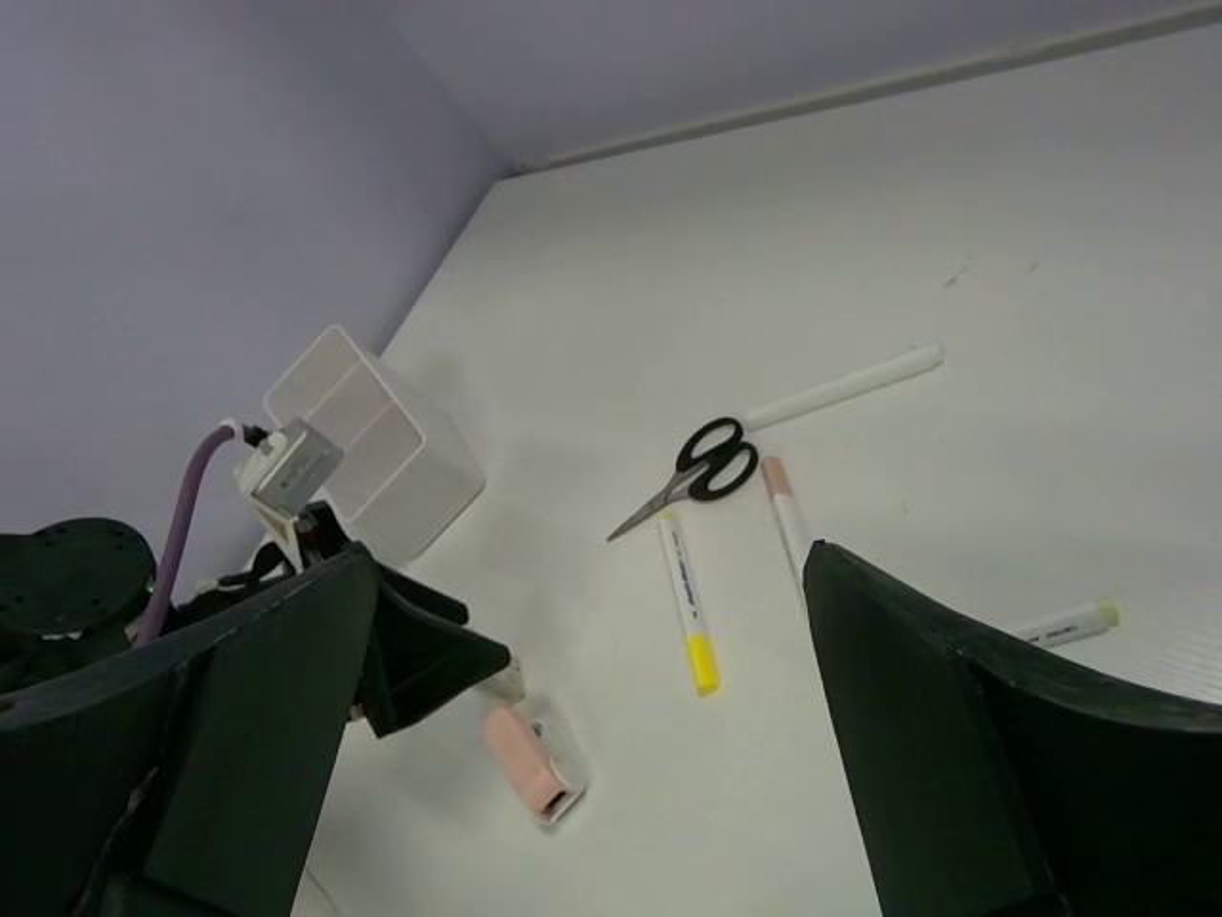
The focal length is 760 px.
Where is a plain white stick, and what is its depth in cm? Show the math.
Pixel: (919, 362)
Endpoints: (746, 422), (944, 352)
Size in the image = √((944 − 746)² + (422 − 352)²) = 210 px
Real size ≈ 12.2 cm
Distance from the camera = focal length × real size / size in the image = 760 × 12.2 / 210 = 44.2 cm
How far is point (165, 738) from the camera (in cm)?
8.1
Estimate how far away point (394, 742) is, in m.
0.523
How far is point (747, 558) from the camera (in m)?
0.431
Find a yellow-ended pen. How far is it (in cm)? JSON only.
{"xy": [701, 658], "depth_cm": 40.7}
